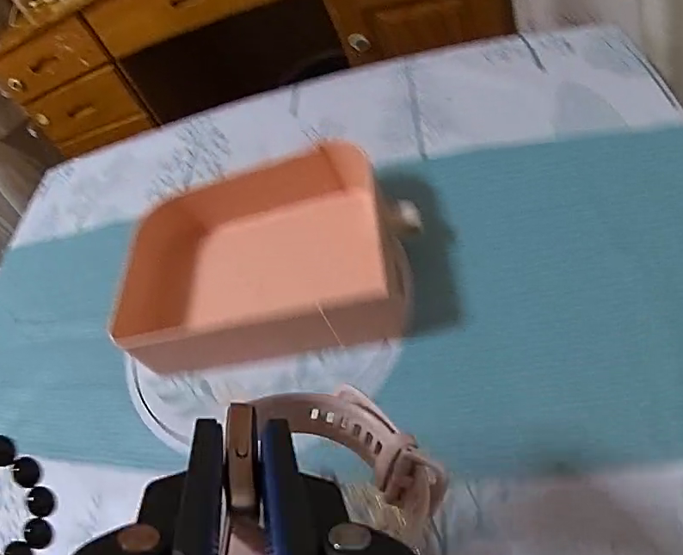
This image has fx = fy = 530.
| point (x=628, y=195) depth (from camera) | 30cm. |
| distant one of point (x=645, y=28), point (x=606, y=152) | Point (x=645, y=28). |
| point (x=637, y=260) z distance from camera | 27cm. |
